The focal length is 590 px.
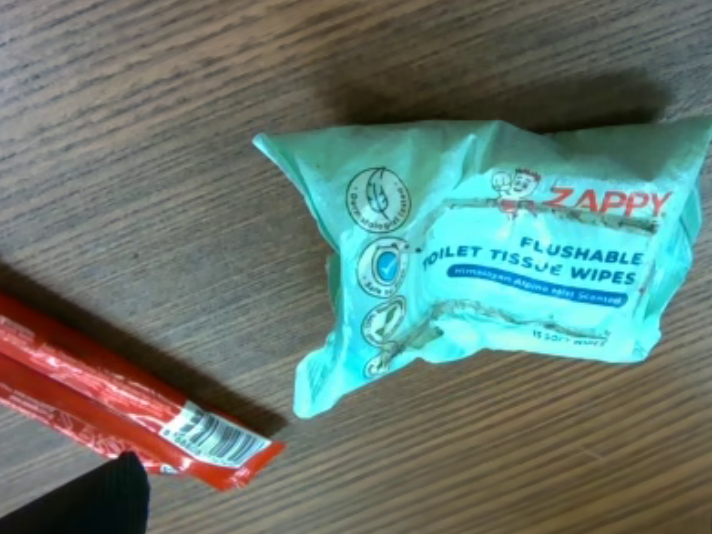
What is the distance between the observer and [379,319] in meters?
0.139

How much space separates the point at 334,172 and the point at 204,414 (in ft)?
0.335

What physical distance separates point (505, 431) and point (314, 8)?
0.543 ft

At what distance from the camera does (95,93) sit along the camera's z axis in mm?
149

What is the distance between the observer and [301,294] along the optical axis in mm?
184

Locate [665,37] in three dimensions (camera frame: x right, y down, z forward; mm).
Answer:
(84, -62, 150)

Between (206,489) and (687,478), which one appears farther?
(687,478)

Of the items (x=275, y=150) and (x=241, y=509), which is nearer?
(x=275, y=150)

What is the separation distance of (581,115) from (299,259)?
0.091 metres

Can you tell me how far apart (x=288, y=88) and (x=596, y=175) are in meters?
0.079

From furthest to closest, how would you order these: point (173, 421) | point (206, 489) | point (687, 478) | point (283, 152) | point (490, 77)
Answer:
point (687, 478), point (206, 489), point (173, 421), point (490, 77), point (283, 152)

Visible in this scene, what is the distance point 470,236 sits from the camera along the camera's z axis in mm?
147

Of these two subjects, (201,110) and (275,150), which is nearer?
(275,150)

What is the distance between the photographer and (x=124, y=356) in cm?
19.0

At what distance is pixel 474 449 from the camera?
0.229m

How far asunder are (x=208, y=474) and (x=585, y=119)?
6.65 inches

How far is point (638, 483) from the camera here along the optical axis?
0.254 metres

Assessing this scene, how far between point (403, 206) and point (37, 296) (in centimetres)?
11.0

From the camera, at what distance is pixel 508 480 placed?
9.50 inches

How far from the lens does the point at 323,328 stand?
0.192 metres

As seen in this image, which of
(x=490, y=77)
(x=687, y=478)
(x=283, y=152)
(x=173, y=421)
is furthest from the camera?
(x=687, y=478)

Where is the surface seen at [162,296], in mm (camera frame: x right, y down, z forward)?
(-55, 9, 180)

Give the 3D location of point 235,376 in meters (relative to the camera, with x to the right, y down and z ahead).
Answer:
(-0.038, 0.036, 0.198)
